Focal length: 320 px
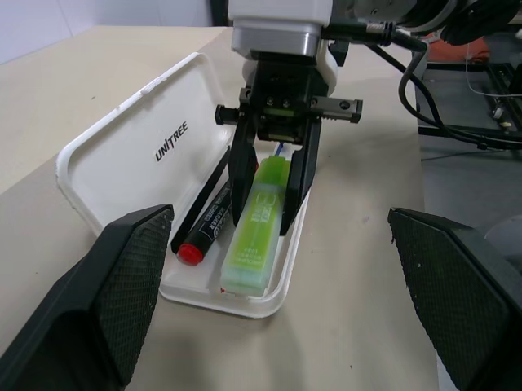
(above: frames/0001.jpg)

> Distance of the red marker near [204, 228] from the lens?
234 millimeters.
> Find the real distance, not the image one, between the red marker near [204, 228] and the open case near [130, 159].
69 millimeters.
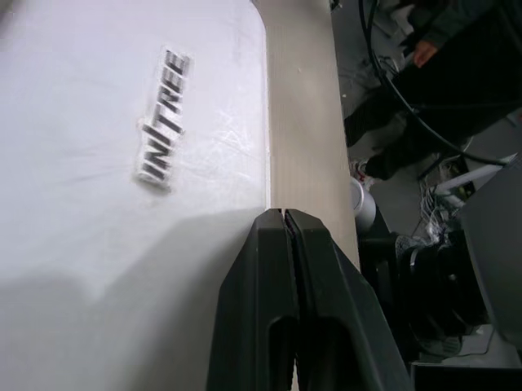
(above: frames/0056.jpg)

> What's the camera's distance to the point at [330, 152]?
205 millimeters.
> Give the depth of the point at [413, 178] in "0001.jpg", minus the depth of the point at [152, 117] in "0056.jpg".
212 millimeters.
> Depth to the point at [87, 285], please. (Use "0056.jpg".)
70 millimeters.
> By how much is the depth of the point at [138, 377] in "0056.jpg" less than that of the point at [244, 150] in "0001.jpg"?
128 millimeters.
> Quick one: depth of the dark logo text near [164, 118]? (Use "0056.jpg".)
97 millimeters.
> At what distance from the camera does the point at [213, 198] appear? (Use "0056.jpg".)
98 millimeters.
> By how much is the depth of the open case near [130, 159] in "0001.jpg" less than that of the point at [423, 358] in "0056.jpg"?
86 millimeters.
